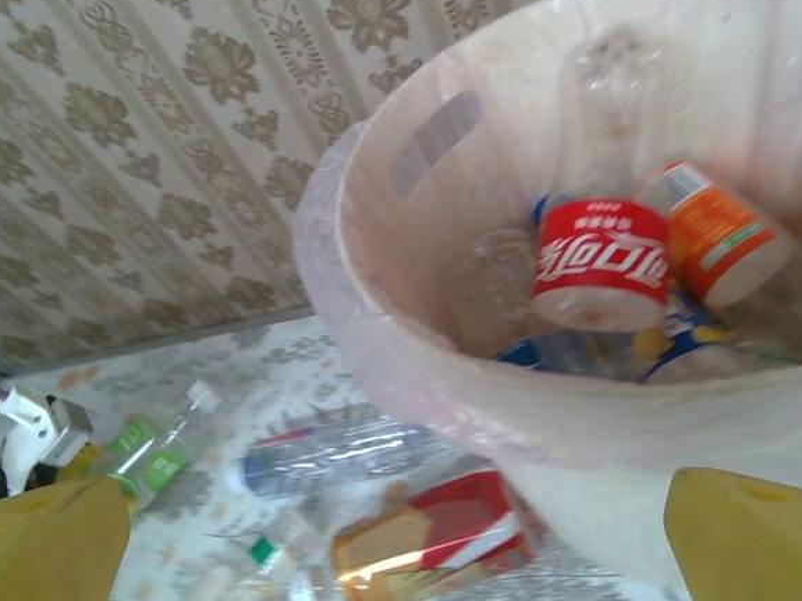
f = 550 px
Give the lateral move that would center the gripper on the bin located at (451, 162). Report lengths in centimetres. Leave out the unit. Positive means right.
4.0
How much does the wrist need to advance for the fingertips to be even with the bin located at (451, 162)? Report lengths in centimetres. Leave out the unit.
27.7
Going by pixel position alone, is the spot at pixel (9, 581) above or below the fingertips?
below
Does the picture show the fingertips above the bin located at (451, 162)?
no
